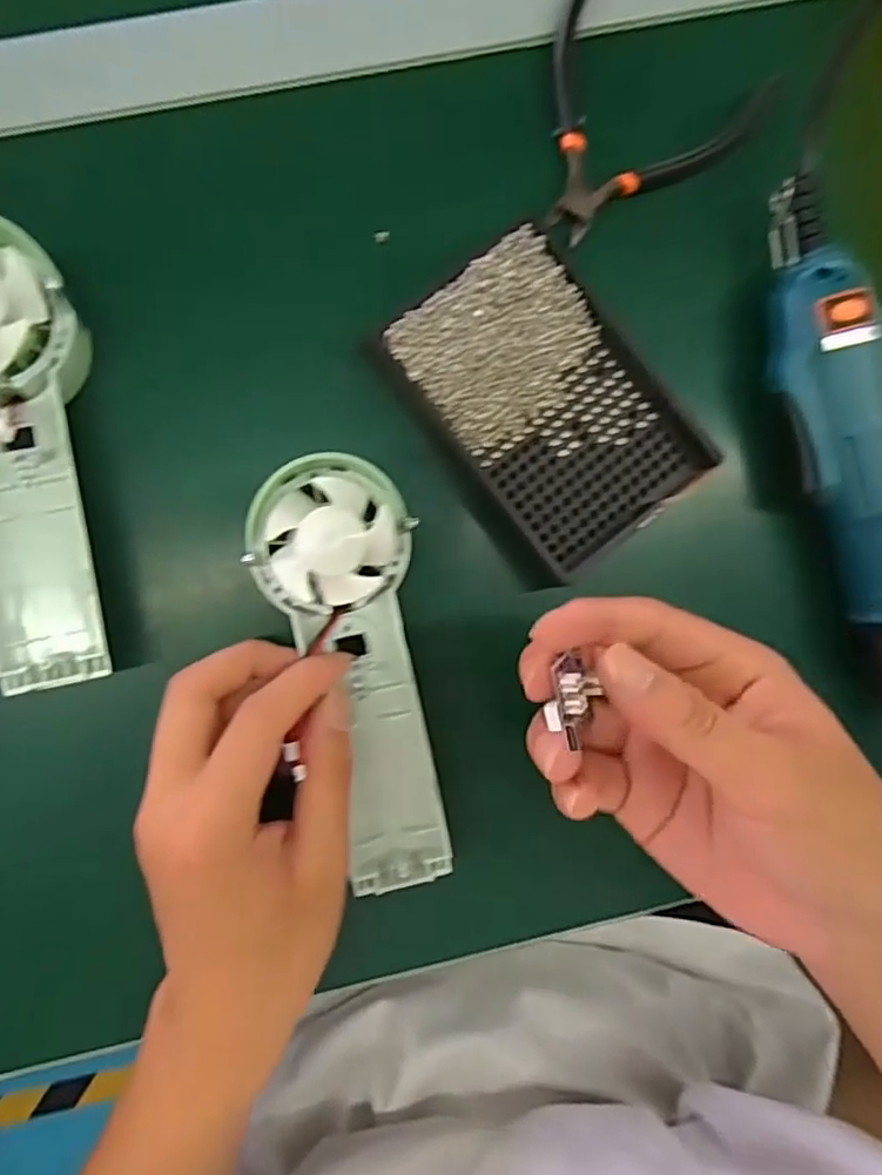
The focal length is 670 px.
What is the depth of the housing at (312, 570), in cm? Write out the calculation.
Edges: (301, 456), (442, 876)
True span: about 17.9 cm
Span in the image = sqrt((442 - 301)^2 + (876 - 456)^2) = 443 px
Distance = focal length * true span / span in the image = 670 * 17.9 / 443 = 27.1 cm
